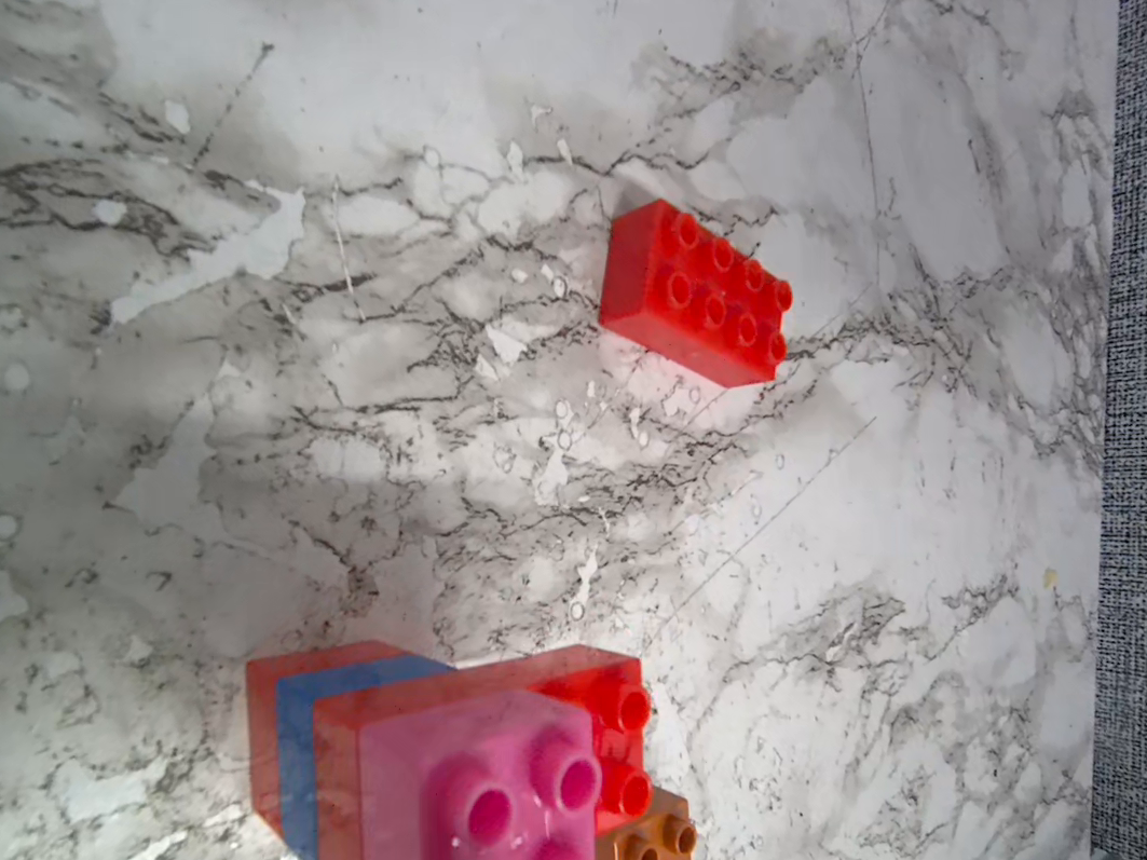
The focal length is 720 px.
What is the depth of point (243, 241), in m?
0.147
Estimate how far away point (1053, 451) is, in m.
0.429
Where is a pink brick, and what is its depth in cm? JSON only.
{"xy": [481, 772], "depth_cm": 9.6}
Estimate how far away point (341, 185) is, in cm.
15.9
